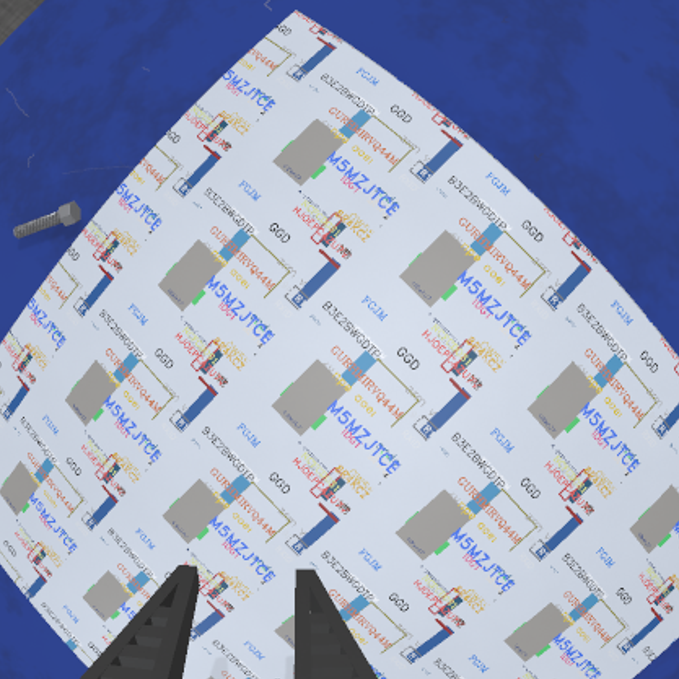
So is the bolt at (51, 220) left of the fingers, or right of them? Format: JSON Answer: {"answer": "left"}
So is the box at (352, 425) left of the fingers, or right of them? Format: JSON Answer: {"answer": "right"}
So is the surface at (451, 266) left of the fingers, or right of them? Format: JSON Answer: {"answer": "right"}
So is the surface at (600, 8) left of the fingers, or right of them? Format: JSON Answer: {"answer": "right"}
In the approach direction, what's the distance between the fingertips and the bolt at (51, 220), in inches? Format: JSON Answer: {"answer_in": 5.6}
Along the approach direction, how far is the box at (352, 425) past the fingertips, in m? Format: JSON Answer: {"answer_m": 0.059}
